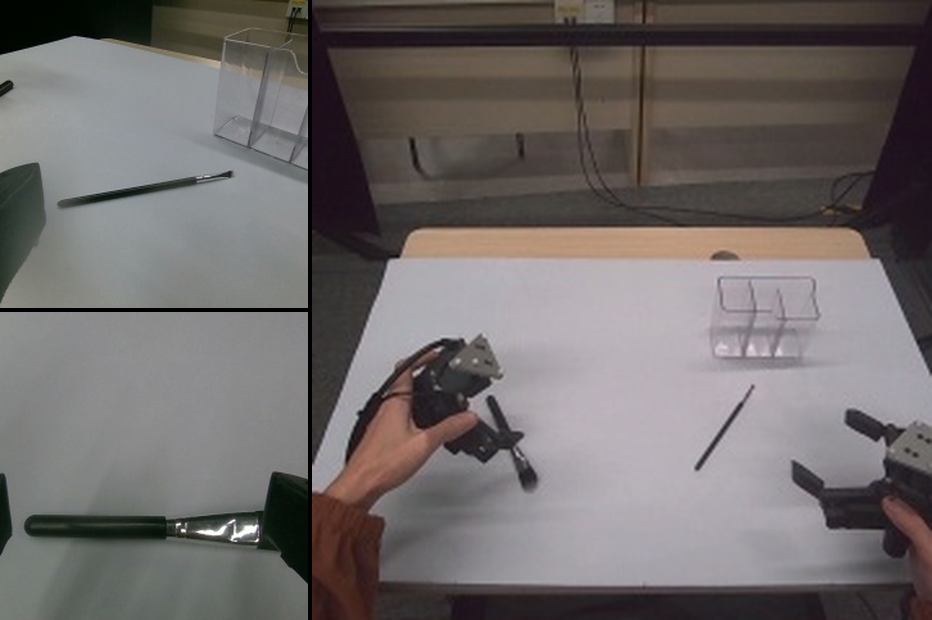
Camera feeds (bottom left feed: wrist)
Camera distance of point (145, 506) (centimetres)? 15.6
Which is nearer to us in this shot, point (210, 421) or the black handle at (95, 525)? black handle at (95, 525)
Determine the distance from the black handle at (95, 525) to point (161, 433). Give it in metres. 0.067
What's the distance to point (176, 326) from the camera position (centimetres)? 19.5
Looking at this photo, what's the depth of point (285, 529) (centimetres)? 7.7
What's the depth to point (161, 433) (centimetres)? 17.0
